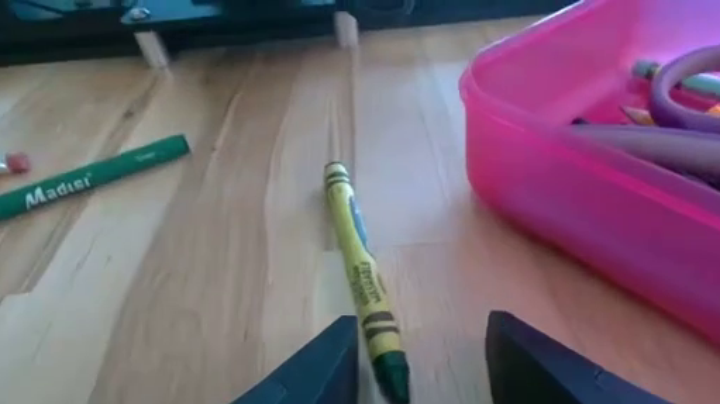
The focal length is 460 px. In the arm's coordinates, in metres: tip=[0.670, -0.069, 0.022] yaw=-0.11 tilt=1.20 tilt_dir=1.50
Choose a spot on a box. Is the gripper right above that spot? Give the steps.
Box: pixel (622, 159)
Where the gripper would land: (420, 345)
Gap right in the image ~ 0.049 m
Gap up in the image ~ 0.022 m
Image right, in the arm's axes = (cos(yaw), sin(yaw)) = (cos(-0.11), sin(-0.11)) = (0.994, -0.110)
Image up, in the arm's axes = (-sin(yaw), cos(yaw)) = (0.110, 0.994)
Move = gap right * image right + gap up * image up = 0.049 * (0.994, -0.110) + 0.022 * (0.110, 0.994) = (0.051, 0.016) m
Goal = tip + move = (0.670, -0.069) + (0.051, 0.016) = (0.721, -0.053) m
Distance to move = sqrt(0.051**2 + 0.016**2) = 0.053 m
Lined up (within 0.02 m)? 0.053 >= 0.02, so no
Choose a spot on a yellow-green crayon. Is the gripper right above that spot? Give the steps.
Yellow-green crayon: pixel (358, 275)
Where the gripper would land: (420, 345)
Gap right in the image ~ -0.015 m
Gap up in the image ~ 0.020 m
Image right, in the arm's axes = (cos(yaw), sin(yaw)) = (cos(-0.11), sin(-0.11)) = (0.994, -0.110)
Image up, in the arm's axes = (-sin(yaw), cos(yaw)) = (0.110, 0.994)
Move = gap right * image right + gap up * image up = -0.015 * (0.994, -0.110) + 0.020 * (0.110, 0.994) = (-0.013, 0.022) m
Goal = tip + move = (0.670, -0.069) + (-0.013, 0.022) = (0.657, -0.047) m
Distance to move = sqrt((-0.013)**2 + 0.022**2) = 0.026 m
Lined up (within 0.02 m)? 0.026 >= 0.02, so no
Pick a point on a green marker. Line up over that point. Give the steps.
Green marker: pixel (85, 179)
Where the gripper would land: (420, 345)
Gap right in the image ~ -0.118 m
Gap up in the image ~ 0.075 m
Image right, in the arm's axes = (cos(yaw), sin(yaw)) = (cos(-0.11), sin(-0.11)) = (0.994, -0.110)
Image up, in the arm's axes = (-sin(yaw), cos(yaw)) = (0.110, 0.994)
Move = gap right * image right + gap up * image up = -0.118 * (0.994, -0.110) + 0.075 * (0.110, 0.994) = (-0.109, 0.088) m
Goal = tip + move = (0.670, -0.069) + (-0.109, 0.088) = (0.561, 0.019) m
Distance to move = sqrt((-0.109)**2 + 0.088**2) = 0.140 m
Already lined up (within 0.02 m)? 0.140 >= 0.02, so no
